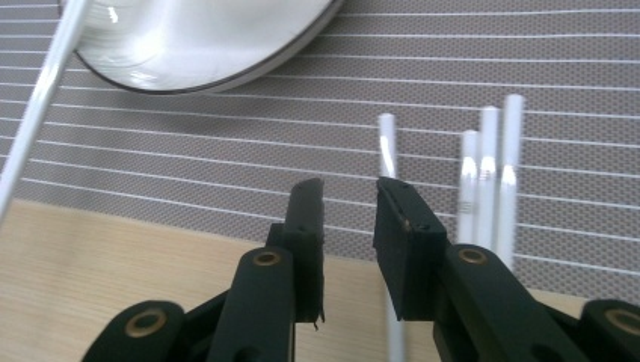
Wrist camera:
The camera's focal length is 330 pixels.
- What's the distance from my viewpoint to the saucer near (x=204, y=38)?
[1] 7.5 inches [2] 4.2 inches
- 1
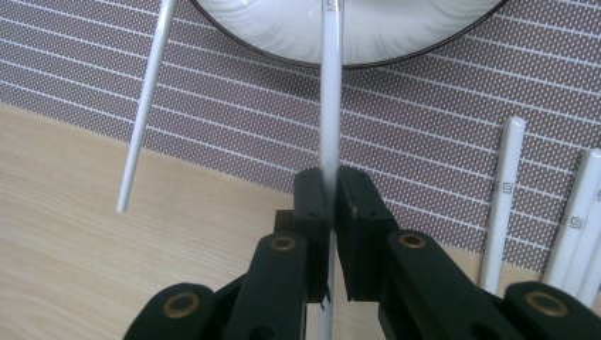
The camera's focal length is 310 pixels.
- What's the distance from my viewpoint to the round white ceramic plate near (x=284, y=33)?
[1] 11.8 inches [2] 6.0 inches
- 2
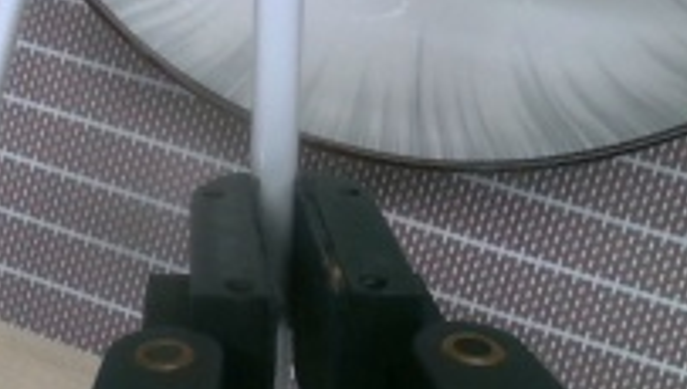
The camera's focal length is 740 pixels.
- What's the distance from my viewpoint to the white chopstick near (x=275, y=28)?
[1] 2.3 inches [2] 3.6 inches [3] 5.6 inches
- 2
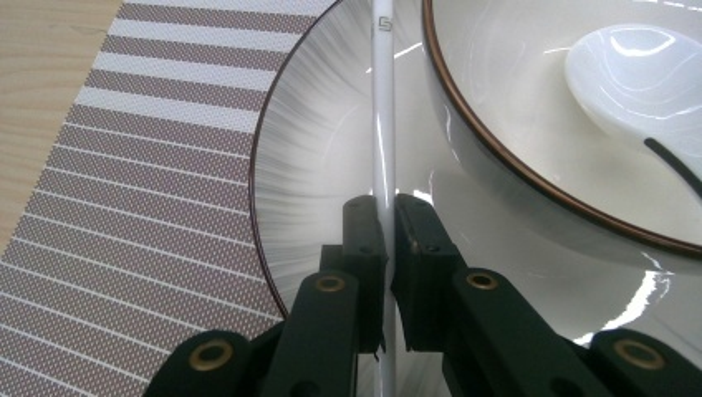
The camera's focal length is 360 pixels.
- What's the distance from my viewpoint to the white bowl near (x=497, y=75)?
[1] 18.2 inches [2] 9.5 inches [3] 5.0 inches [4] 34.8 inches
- 3
